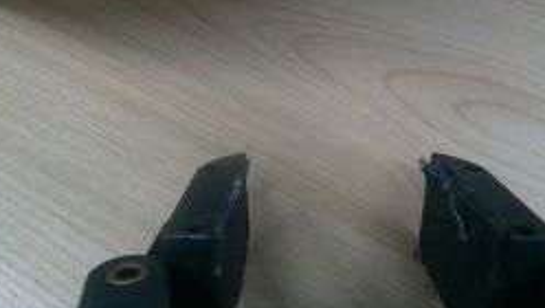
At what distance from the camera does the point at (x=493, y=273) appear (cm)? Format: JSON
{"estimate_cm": 6.8}

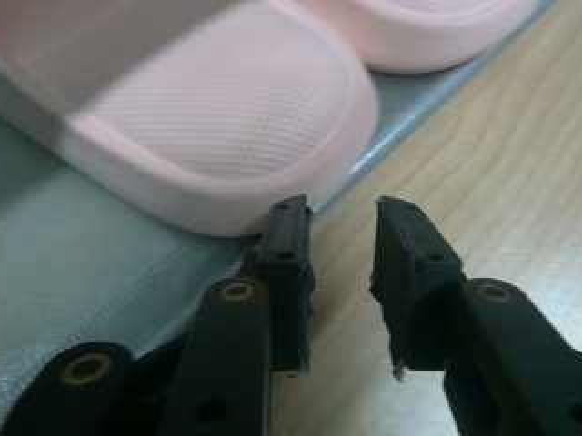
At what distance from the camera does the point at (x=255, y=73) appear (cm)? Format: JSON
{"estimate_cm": 12.0}

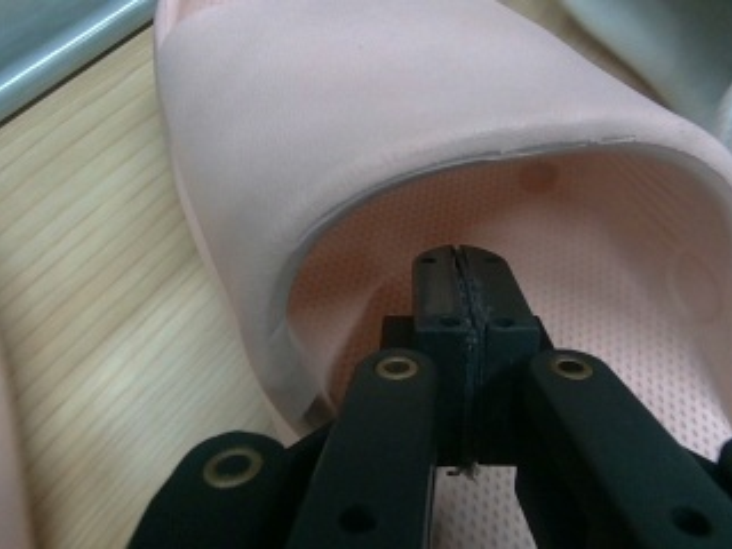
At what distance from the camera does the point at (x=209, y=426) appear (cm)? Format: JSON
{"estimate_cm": 12.5}

